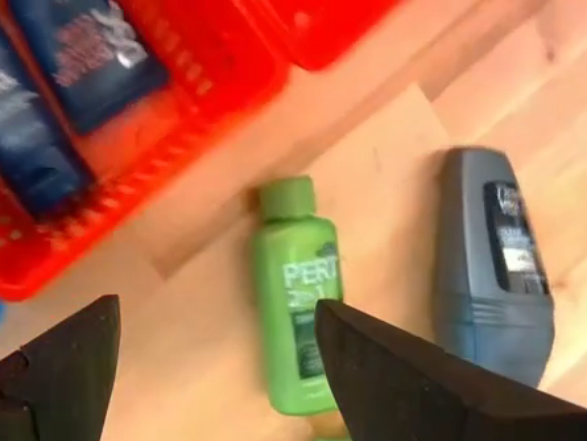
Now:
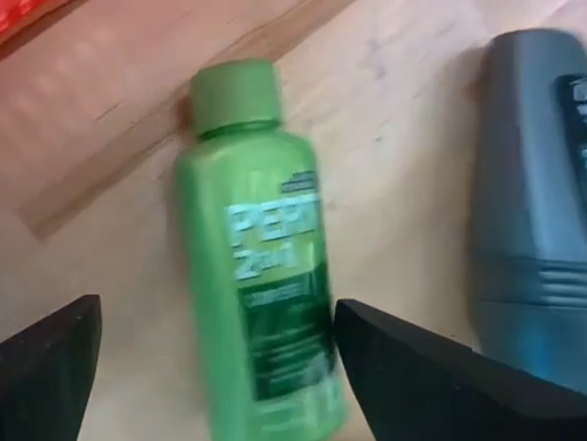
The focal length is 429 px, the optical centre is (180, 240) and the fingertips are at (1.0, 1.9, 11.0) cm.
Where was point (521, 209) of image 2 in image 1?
[461, 265]
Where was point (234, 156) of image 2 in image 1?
[288, 236]
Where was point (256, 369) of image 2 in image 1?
[300, 360]
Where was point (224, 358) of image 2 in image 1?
[278, 353]
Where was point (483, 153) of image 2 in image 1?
[442, 225]
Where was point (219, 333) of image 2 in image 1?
[275, 338]
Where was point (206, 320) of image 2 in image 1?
[268, 330]
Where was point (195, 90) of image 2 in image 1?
[262, 193]
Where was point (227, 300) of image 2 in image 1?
[282, 319]
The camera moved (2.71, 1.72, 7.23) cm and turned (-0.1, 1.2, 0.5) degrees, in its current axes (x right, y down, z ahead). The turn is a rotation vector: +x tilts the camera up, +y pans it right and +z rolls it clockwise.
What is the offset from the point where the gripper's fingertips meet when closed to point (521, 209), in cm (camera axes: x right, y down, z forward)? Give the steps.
Match in image 1: (461, 265)
Lens distortion: small
With the camera's turn undone = (461, 265) rotated by (0.1, -1.2, -0.5) degrees = (449, 262)
Shift in x = 449 − 521 = -72 px
Pixels from centre = 449 − 180 = 269 px
Depth = (focal length × move right − pixels from centre × move ahead) / shift = (429 × 2.71 − 269 × 7.23) / (-72) = (1162.59 − 1944.87) / (-72) = -782.28 / (-72) = 10.9 cm
Right of the camera = (x − centre x) × depth / focal length = (521 − 180) × 10.9 / 429 = 8.7 cm
Down from the camera = (y − centre y) × depth / focal length = (209 − 240) × 10.9 / 429 = -0.8 cm
From the fingertips = (right, down, depth) − fingertips = (8.7, -0.8, 10.9) − (1.0, 1.9, 11.0) = (7.7, -2.7, -0.1) cm
If I closed now, would that point be between the fingertips? no
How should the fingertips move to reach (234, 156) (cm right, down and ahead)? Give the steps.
Match in image 1: (288, 236)
Lens distortion: small
With the camera's turn undone = (288, 236) rotated by (0.1, -1.2, -0.5) degrees = (278, 234)
Shift in y = 234 − 156 = 78 px
Pixels from centre = 234 − 240 = -6 px
Depth = (focal length × move down − pixels from centre × move ahead) / shift = (429 × 1.72 − (-6) × 7.23) / 78 = (737.88 − (-43.38)) / 78 = 781.26 / 78 = 10.0 cm
Right of the camera = (x − centre x) × depth / focal length = (234 − 180) × 10.0 / 429 = 1.3 cm
Down from the camera = (y − centre y) × depth / focal length = (156 − 240) × 10.0 / 429 = -2.0 cm
From the fingertips = (right, down, depth) − fingertips = (1.3, -2.0, 10.0) − (1.0, 1.9, 11.0) = (0.3, -3.9, -1.0) cm
If I closed now, would that point be between the fingertips? no
